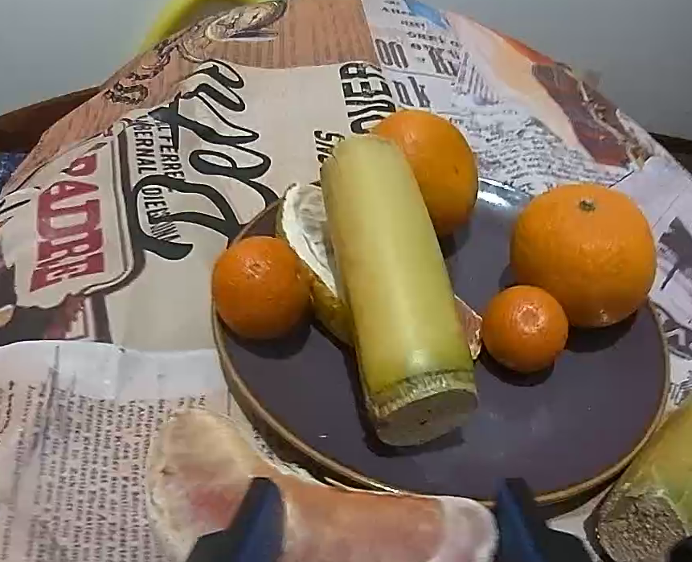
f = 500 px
The direct distance between the pink pomelo segment at <342, 547> and the dark round plate at <559, 426> works out to 9.9 centimetres.
Comparing the pink pomelo segment at <342, 547> with the dark round plate at <559, 426>, the nearer to the camera is the pink pomelo segment.
The depth of the spot at <170, 532> is 11.3 centimetres.
